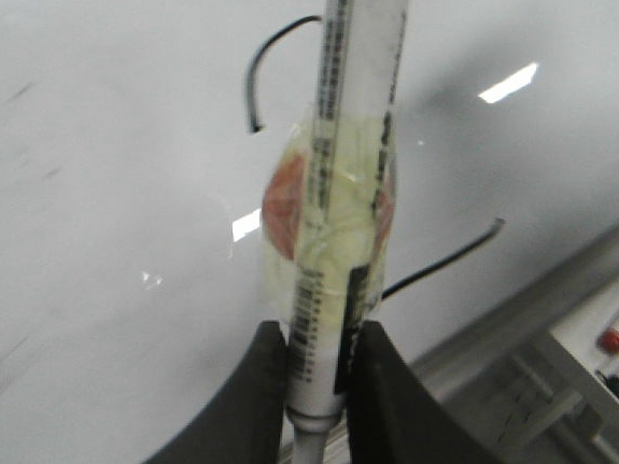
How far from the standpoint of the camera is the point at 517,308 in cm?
21.9

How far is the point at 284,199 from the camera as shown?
10.3cm

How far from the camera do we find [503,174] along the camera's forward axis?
21.9 centimetres

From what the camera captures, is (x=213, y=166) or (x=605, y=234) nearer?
(x=213, y=166)

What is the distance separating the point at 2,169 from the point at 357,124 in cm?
12.4

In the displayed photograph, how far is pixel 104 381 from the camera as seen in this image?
0.165 m

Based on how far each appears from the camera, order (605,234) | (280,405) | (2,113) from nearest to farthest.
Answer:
1. (280,405)
2. (2,113)
3. (605,234)

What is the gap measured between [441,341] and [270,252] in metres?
0.119

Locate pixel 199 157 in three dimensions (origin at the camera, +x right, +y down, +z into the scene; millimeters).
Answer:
(-37, -25, 178)

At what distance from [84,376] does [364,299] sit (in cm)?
10.7

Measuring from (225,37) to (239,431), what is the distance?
0.146 m

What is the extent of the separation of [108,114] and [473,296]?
0.150m

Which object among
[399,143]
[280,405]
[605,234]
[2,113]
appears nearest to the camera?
[280,405]

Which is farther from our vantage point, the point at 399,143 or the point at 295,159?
the point at 399,143

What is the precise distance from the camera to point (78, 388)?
0.533 feet

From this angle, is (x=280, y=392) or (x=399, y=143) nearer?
(x=280, y=392)

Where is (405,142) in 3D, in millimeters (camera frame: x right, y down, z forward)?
(37, -35, 205)

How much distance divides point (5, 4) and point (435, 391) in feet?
0.635

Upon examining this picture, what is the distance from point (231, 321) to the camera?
0.179 m

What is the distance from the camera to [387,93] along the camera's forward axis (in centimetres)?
8.1

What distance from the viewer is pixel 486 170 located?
0.217 m

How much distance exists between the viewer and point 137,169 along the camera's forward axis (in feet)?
0.561

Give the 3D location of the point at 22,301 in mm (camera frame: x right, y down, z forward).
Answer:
(-83, 20, 158)
